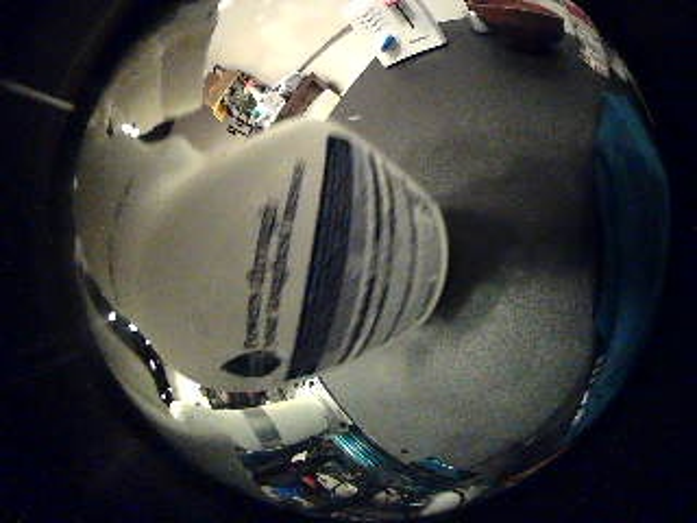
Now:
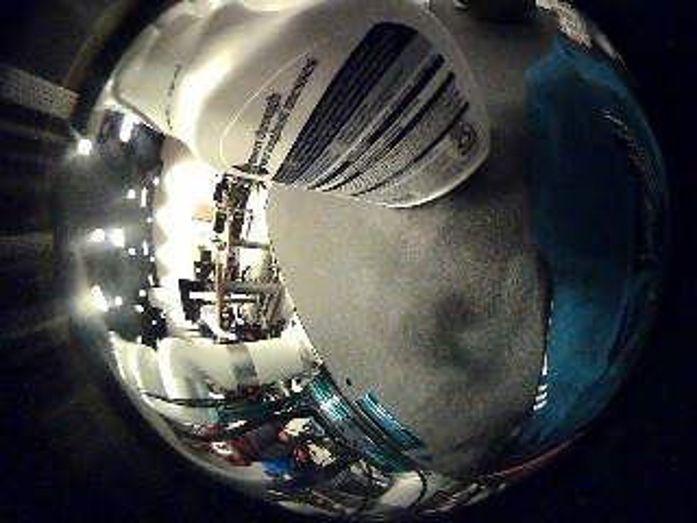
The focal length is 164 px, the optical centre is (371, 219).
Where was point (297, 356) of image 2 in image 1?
[320, 415]
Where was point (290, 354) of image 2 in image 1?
[314, 414]
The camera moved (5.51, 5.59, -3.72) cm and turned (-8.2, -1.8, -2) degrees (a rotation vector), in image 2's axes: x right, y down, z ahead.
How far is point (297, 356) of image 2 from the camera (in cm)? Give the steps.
Match in image 1: (320, 415)
Lens distortion: too large to triangulate
Depth ~ 26.1 cm
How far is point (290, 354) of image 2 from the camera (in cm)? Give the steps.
Match in image 1: (314, 414)
Lens distortion: too large to triangulate
Depth ~ 25.6 cm
